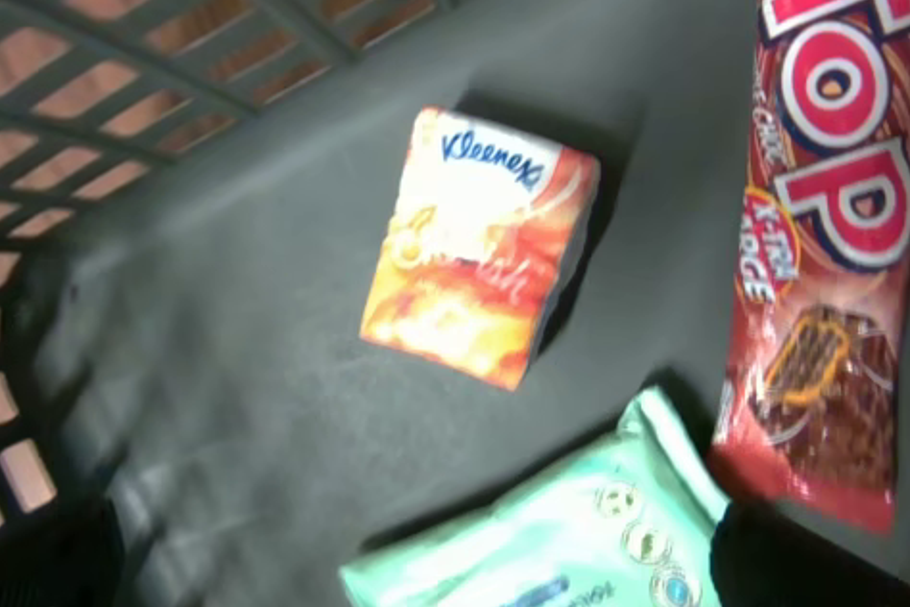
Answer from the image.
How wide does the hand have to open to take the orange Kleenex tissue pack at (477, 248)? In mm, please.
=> 54
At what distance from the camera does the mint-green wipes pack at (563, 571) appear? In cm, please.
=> 18.7
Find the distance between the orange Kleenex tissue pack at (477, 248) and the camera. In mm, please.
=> 174
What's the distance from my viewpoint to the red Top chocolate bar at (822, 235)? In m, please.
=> 0.169
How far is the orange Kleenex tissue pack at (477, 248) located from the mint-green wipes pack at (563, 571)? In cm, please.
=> 10.0
